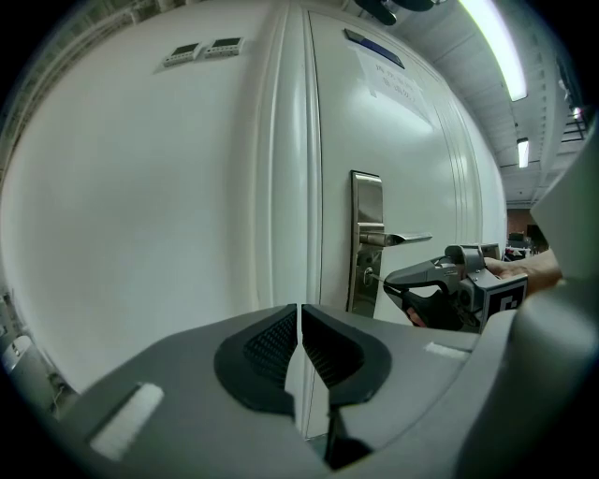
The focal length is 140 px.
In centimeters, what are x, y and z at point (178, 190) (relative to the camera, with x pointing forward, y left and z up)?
(17.0, 18.5, 7.2)

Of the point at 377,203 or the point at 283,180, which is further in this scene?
the point at 377,203

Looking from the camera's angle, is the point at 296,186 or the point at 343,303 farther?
the point at 343,303

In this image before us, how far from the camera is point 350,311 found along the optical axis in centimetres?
26.0

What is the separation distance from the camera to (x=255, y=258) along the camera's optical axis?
202 millimetres

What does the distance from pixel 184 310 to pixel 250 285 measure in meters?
0.128

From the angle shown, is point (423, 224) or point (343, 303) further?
point (423, 224)

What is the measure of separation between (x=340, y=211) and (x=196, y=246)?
0.242 meters

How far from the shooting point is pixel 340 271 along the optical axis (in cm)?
25.3

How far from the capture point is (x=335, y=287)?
9.99 inches

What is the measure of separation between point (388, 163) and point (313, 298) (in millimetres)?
327

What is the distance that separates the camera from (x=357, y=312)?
0.265 meters

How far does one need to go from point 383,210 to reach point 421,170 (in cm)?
20.5

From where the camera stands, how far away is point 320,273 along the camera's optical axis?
0.244 metres

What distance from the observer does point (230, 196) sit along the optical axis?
19.2cm

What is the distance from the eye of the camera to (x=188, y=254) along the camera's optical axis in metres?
0.182

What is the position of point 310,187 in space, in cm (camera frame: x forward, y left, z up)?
(22.0, -1.7, 8.1)
